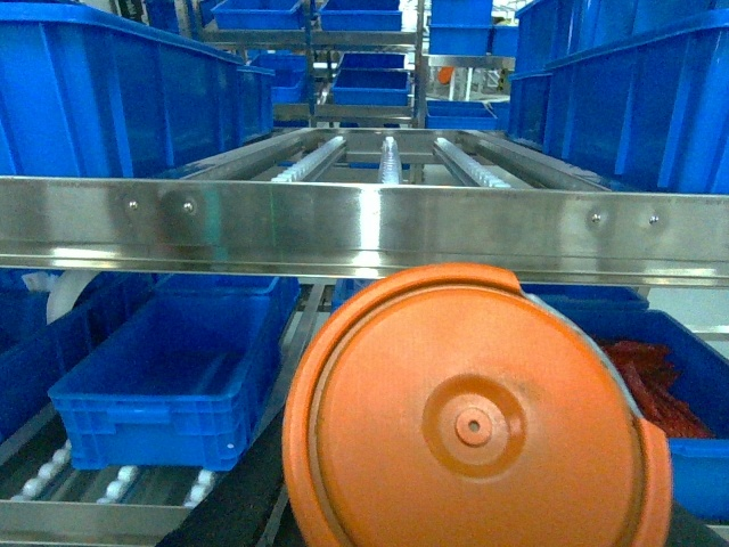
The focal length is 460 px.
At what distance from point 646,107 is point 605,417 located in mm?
547

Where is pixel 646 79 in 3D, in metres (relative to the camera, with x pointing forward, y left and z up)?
(0.495, -0.298, 0.223)

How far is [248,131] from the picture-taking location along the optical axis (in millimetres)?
1059

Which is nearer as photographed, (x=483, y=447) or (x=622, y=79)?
(x=483, y=447)

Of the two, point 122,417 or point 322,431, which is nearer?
point 322,431

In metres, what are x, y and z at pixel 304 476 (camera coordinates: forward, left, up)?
(0.065, 0.010, -0.028)

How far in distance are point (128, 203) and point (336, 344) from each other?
0.468m

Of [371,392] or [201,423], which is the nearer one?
[371,392]

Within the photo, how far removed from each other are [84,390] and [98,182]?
55.9 cm

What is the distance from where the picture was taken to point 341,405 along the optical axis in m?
0.067

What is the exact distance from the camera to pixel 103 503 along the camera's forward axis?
28.85 inches

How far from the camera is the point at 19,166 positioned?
0.463 m

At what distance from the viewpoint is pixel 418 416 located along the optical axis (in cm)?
6.7

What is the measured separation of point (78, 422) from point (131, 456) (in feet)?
0.354

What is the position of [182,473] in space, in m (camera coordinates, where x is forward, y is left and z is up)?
(0.839, 0.348, -0.350)

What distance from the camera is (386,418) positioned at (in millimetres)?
67

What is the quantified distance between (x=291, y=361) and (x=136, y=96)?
0.738m

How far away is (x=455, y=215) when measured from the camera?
1.465 feet

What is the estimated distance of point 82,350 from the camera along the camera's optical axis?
3.611 ft

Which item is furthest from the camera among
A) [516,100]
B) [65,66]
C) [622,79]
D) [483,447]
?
[516,100]

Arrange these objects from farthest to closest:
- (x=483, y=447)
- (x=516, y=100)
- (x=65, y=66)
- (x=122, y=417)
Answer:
(x=516, y=100)
(x=122, y=417)
(x=65, y=66)
(x=483, y=447)

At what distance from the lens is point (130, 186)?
0.452 meters

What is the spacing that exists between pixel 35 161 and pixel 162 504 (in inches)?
23.62
